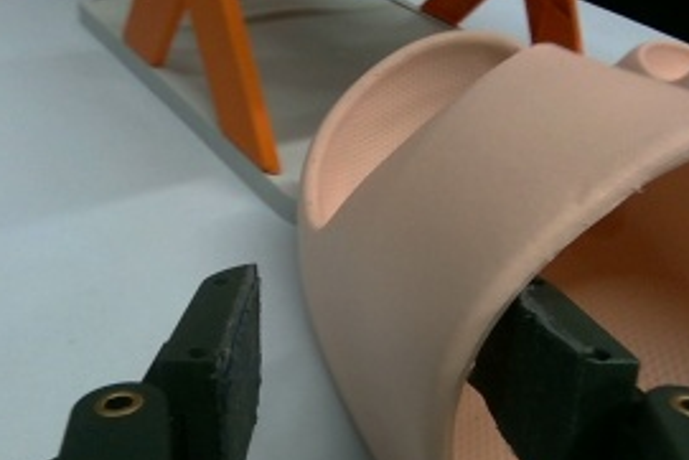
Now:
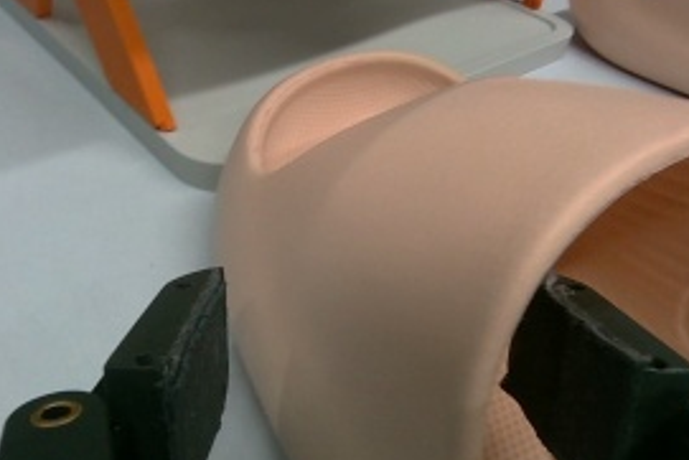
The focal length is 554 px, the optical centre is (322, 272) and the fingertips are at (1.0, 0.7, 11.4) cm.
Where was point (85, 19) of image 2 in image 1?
[206, 69]
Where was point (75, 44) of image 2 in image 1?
[186, 91]
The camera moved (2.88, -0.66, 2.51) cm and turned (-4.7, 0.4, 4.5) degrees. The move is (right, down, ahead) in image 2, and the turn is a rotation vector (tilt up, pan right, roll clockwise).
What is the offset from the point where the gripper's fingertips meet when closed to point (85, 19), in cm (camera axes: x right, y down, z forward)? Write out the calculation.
Same point in image 1: (206, 69)
Lens distortion: small
Corrected for the turn = (206, 69) rotated by (4.7, -0.4, -4.5) degrees = (180, 26)
Parallax in x = 180 - 85 = 95 px
Pixels from centre = 180 - 322 = -142 px
Depth = (focal length * move right - pixels from centre * move ahead) / parallax = (554 * 2.88 - (-142) * 2.51) / 95 = (1595.52 - (-356.42)) / 95 = 1951.94 / 95 = 20.5 cm
Right of the camera = (x - centre x) * depth / focal length = (85 - 322) * 20.5 / 554 = -8.8 cm
Down from the camera = (y - centre y) * depth / focal length = (19 - 272) * 20.5 / 554 = -9.4 cm
From the fingertips = (right, down, depth) - fingertips = (-8.8, -9.4, 20.5) - (1.0, 0.7, 11.4) = (-9.8, -10.1, 9.1) cm
Is that point where the fingertips would close? no
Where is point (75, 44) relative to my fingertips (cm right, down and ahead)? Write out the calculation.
Same point in image 1: (186, 91)
Lens distortion: small
Corrected for the turn = (186, 91) rotated by (4.7, -0.4, -4.5) degrees = (162, 51)
Parallax in x = 162 - 75 = 87 px
Pixels from centre = 162 - 322 = -160 px
Depth = (focal length * move right - pixels from centre * move ahead) / parallax = (554 * 2.88 - (-160) * 2.51) / 87 = (1595.52 - (-401.6)) / 87 = 1997.12 / 87 = 23.0 cm
Right of the camera ~ -10.4 cm
Down from the camera ~ -9.6 cm
From the fingertips = (right, down, depth) - fingertips = (-10.4, -9.6, 23.0) - (1.0, 0.7, 11.4) = (-11.4, -10.3, 11.6) cm
Is that point where the fingertips would close? no
